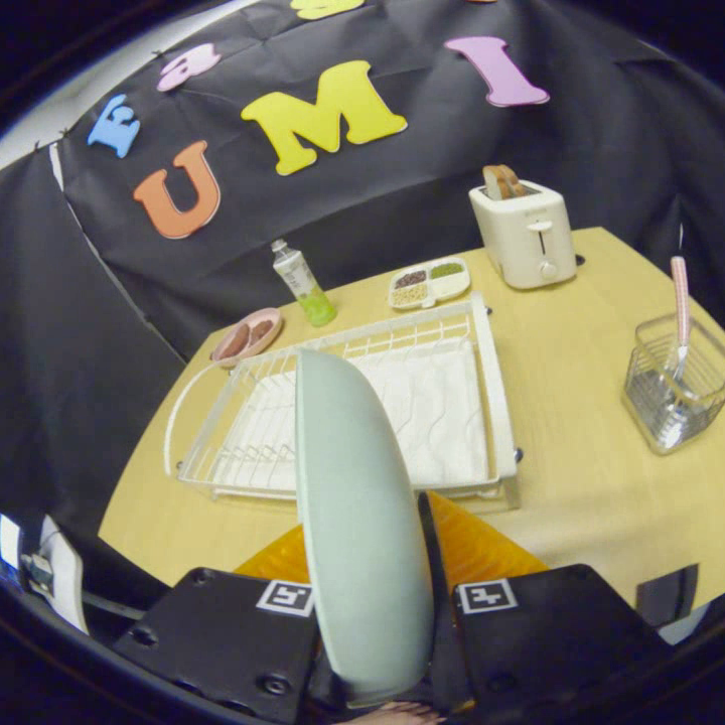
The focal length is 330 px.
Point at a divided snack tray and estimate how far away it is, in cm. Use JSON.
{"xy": [429, 283], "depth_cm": 64.9}
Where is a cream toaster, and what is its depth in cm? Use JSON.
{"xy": [526, 234], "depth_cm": 41.8}
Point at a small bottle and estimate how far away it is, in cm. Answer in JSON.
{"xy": [302, 283], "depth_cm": 61.2}
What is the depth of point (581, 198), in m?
0.629
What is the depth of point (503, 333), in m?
0.453
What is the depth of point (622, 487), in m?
0.217
